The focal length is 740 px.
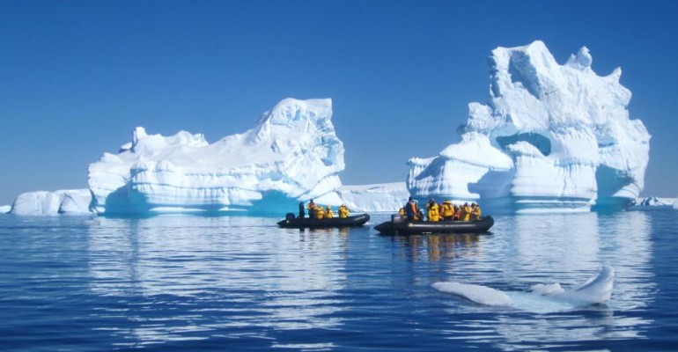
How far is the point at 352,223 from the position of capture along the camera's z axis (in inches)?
1115

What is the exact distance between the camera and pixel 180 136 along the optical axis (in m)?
66.1

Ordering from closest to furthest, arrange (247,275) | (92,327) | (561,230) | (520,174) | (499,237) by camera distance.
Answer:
(92,327)
(247,275)
(499,237)
(561,230)
(520,174)

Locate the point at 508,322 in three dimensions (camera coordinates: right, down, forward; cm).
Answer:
(158, 137, 694)

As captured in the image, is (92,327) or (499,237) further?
(499,237)

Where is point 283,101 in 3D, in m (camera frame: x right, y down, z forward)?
(-4.28, -5.79, 57.84)

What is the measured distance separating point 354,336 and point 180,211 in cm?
4897

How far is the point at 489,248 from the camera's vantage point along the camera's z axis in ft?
56.4

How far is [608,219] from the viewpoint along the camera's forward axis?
38.7 meters

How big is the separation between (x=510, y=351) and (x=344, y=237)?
55.6 feet

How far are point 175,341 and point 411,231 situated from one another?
16639 mm

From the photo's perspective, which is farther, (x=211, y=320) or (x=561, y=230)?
(x=561, y=230)

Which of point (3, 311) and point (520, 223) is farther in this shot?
point (520, 223)

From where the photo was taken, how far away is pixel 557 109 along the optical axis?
47.0 m

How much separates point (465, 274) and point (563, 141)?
3711 cm

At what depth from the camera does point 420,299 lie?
8547 millimetres

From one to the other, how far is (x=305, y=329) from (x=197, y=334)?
3.15 ft

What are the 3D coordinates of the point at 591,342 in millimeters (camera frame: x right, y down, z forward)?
(2068, 1368, 6094)

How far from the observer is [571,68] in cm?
4988

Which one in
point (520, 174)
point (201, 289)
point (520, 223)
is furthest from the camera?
point (520, 174)

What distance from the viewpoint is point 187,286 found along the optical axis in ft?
33.1

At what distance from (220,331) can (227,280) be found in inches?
165

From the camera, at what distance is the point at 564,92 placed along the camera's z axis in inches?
1866
